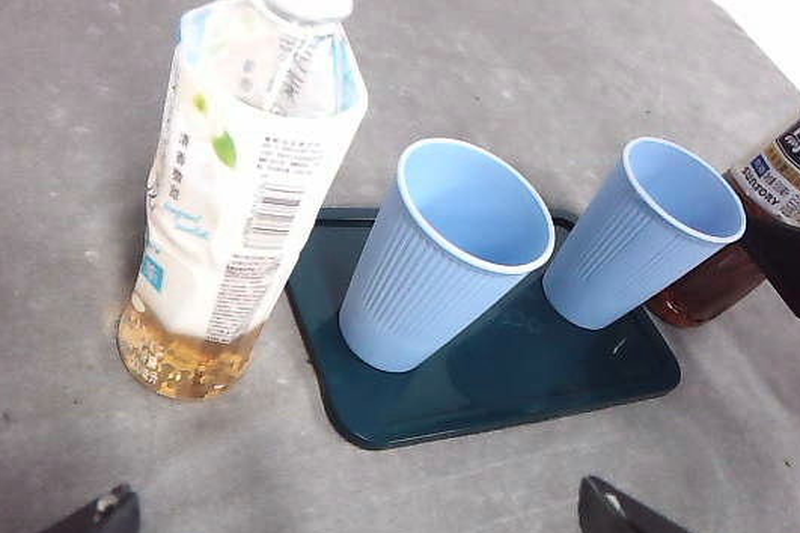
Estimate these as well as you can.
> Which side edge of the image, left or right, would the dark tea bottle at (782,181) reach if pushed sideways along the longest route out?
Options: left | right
left
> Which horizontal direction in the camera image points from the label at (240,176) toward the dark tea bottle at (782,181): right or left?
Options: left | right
right
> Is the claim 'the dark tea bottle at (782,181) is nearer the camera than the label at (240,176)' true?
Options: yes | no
no
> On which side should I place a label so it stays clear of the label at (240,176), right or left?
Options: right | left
right
